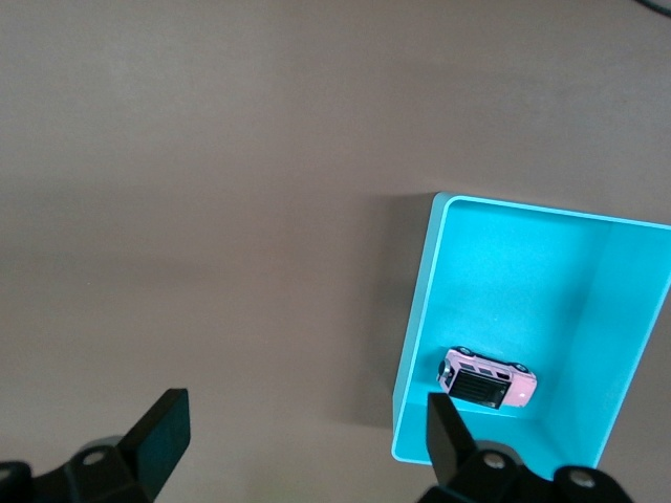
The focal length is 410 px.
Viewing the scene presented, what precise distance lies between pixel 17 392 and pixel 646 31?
93.3cm

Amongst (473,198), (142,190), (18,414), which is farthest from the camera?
(18,414)

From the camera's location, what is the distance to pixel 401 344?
550mm

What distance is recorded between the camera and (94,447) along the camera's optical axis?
109 millimetres

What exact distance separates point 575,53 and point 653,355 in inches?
15.93

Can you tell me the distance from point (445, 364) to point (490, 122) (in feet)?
0.99

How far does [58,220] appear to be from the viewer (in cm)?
51.7

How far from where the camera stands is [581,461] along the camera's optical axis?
490 mm

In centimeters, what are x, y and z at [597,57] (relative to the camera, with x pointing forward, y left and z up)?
(44.2, -28.5, 21.6)

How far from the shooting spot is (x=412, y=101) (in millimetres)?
462

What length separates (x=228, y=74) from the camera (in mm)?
461

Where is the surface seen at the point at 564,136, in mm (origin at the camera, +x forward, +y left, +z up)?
(466, -262, 135)

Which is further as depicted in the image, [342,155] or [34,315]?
[34,315]

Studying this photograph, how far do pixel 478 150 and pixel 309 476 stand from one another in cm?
52.7

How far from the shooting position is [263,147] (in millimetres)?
482

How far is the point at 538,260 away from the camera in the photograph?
0.51 metres

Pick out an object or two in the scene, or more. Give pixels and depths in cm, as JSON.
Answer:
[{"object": "turquoise bin", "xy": [419, 304], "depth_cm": 45.2}, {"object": "pink jeep toy", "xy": [486, 379], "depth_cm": 50.6}]

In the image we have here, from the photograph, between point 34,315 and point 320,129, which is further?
point 34,315
